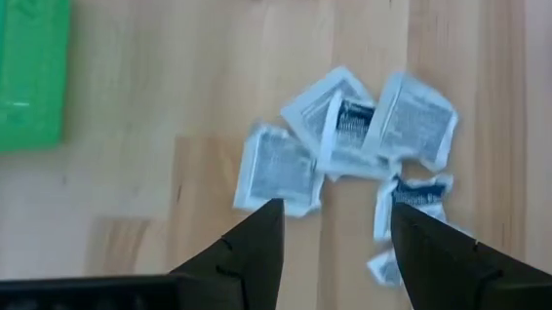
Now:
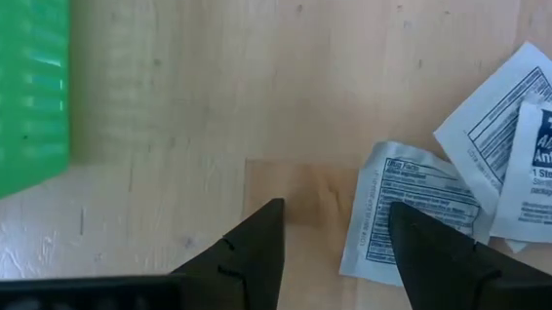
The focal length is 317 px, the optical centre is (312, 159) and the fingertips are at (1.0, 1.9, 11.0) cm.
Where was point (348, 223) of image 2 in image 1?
[239, 174]
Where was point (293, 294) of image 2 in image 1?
[201, 223]
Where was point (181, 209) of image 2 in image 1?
[132, 170]
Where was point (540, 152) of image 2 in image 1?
[341, 123]
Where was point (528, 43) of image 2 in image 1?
[341, 66]
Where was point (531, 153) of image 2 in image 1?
[335, 123]
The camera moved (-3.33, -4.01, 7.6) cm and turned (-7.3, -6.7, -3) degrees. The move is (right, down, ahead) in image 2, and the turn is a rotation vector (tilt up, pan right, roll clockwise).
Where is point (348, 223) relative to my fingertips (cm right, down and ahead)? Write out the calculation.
In image 1: (239, 174)
Lens distortion: small
Corrected for the turn = (239, 174) rotated by (7.3, 6.7, 3) degrees = (277, 131)
Shift in y = 131 - 223 = -92 px
Pixels from centre = 131 - 159 = -28 px
Depth = (focal length × move down - pixels from centre × move ahead) / shift = (317 × (-4.01) - (-28) × 7.6) / (-92) = (-1271.17 - (-212.8)) / (-92) = -1058.37 / (-92) = 11.5 cm
Right of the camera = (x - centre x) × depth / focal length = (348 - 312) × 11.5 / 317 = 1.3 cm
Down from the camera = (y - centre y) × depth / focal length = (223 - 159) × 11.5 / 317 = 2.3 cm
From the fingertips = (right, down, depth) - fingertips = (1.3, 2.3, 11.5) - (1.0, 1.9, 11.0) = (0.3, 0.4, 0.5) cm
Between the fingers? yes
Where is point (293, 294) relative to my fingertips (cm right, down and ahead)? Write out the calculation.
In image 1: (201, 223)
Lens distortion: small
Corrected for the turn = (201, 223) rotated by (7.3, 6.7, 3) degrees = (241, 176)
Shift in y = 176 - 294 = -118 px
Pixels from centre = 176 - 159 = 17 px
Depth = (focal length × move down - pixels from centre × move ahead) / shift = (317 × (-4.01) - 17 × 7.6) / (-118) = (-1271.17 - 129.2) / (-118) = -1400.37 / (-118) = 11.9 cm
Right of the camera = (x - centre x) × depth / focal length = (293 - 312) × 11.9 / 317 = -0.7 cm
Down from the camera = (y - centre y) × depth / focal length = (294 - 159) × 11.9 / 317 = 5.1 cm
From the fingertips = (right, down, depth) - fingertips = (-0.7, 5.1, 11.9) - (1.0, 1.9, 11.0) = (-1.7, 3.2, 0.9) cm
Between the fingers? no
